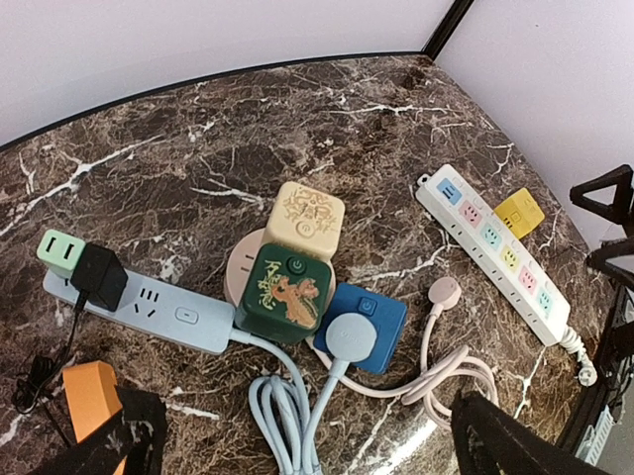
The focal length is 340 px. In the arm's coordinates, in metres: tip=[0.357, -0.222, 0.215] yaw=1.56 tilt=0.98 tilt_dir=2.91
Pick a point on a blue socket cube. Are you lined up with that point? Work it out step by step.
Blue socket cube: at (386, 312)
Where the gripper would land if lowered straight down: (241, 417)
Offset right in the image ≈ 0.096 m
Offset up in the image ≈ 0.079 m
Image right, in the arm's axes = (cos(yaw), sin(yaw)) = (cos(1.56), sin(1.56)) = (0.011, 1.000)
Image up, in the arm's axes = (-sin(yaw), cos(yaw)) = (-1.000, 0.011)
Move = offset right × image right + offset up × image up = 0.096 × (0.011, 1.000) + 0.079 × (-1.000, 0.011) = (-0.078, 0.097) m
Target = tip + move = (0.357, -0.222) + (-0.078, 0.097) = (0.279, -0.125) m
Length of the move = √((-0.078)² + 0.097²) = 0.124 m
Lined up (within 0.02 m)? 0.124 ≥ 0.02, so no
